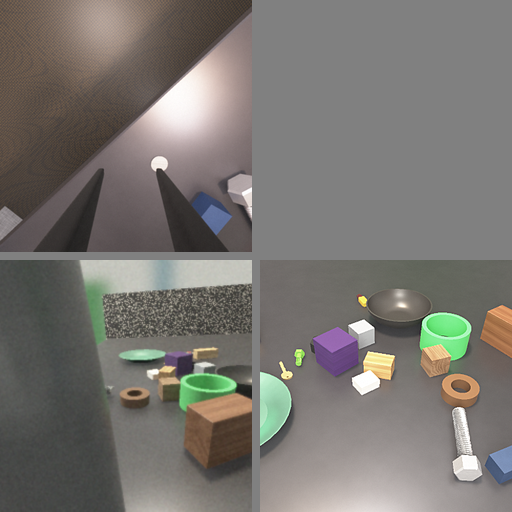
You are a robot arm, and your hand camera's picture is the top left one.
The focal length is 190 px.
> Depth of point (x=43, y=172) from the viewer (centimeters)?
approx. 98.1 centimeters
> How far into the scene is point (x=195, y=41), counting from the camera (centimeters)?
approx. 84.7 centimeters
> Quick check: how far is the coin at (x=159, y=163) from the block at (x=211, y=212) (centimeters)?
approx. 7.9 centimeters
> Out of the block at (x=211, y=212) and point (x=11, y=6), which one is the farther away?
point (x=11, y=6)
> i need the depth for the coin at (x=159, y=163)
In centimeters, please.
approx. 22.2 centimeters
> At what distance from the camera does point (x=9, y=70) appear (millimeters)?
approx. 861 millimeters
